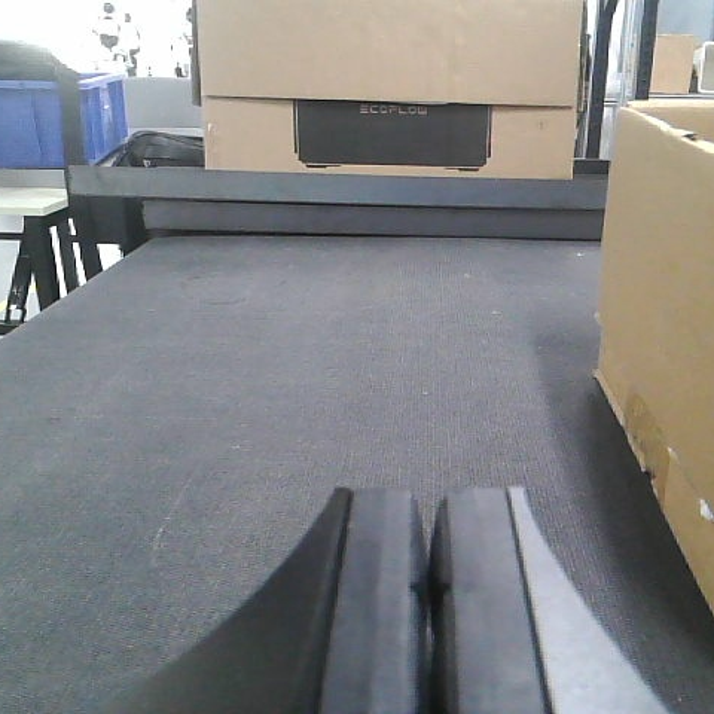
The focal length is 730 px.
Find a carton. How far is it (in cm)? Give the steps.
Pixel: (420, 88)
Edge pixels: (203, 89), (576, 89)
Size in pixels = 576 - 203 = 373 px
Actual size ~ 45.7 cm
Distance from the camera = focal length * actual size / size in pixels = 730 * 45.7 / 373 = 89.4 cm
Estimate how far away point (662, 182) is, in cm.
37.7
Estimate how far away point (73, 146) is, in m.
1.445
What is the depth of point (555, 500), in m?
0.404
